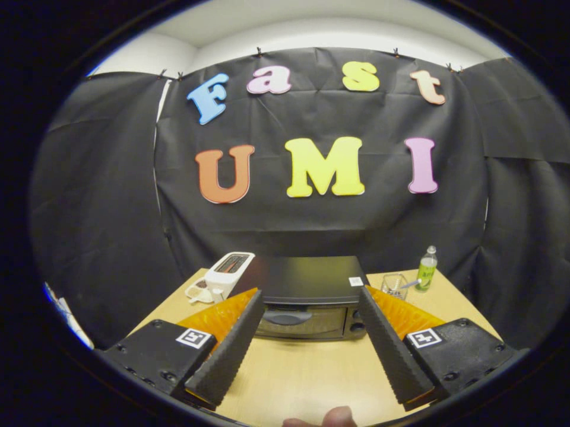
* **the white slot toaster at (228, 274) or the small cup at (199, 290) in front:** white slot toaster
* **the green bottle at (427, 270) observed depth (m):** 0.48
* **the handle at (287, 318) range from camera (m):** 0.35
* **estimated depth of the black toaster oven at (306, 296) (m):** 0.39
